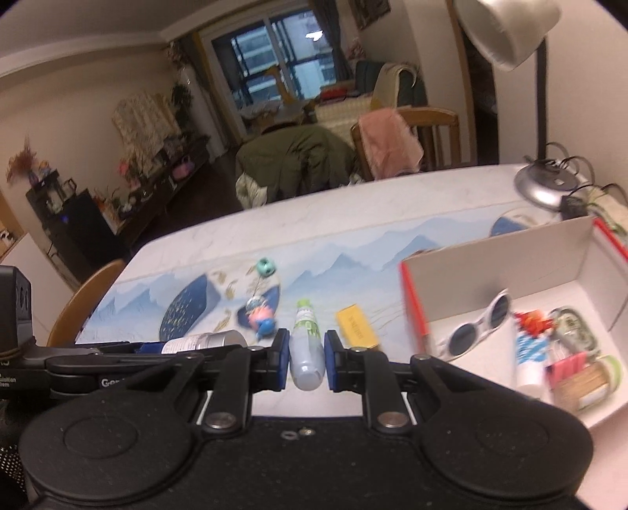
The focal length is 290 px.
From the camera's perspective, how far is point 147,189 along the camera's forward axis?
292.8cm

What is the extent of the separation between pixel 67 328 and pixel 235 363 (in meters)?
0.859

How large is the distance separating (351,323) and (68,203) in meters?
2.615

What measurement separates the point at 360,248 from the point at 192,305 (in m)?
0.325

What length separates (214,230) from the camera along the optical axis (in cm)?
72.1

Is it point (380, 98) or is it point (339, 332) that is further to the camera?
point (380, 98)

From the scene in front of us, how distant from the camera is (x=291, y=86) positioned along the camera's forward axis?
4147 millimetres

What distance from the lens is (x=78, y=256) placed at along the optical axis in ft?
6.187

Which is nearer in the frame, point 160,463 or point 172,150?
point 160,463

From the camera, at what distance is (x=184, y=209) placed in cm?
327.1

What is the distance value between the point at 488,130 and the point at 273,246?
10.417 feet

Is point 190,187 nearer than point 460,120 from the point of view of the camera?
No

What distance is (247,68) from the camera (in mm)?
3960

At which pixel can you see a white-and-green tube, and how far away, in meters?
(306, 345), 0.127 meters

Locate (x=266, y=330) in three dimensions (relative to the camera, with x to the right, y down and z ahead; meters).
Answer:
(-0.058, 0.085, 0.394)

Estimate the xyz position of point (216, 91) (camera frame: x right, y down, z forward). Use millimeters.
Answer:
(-1523, -2919, 4060)

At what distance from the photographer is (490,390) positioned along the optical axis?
0.061 meters

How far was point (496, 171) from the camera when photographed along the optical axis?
0.555 meters
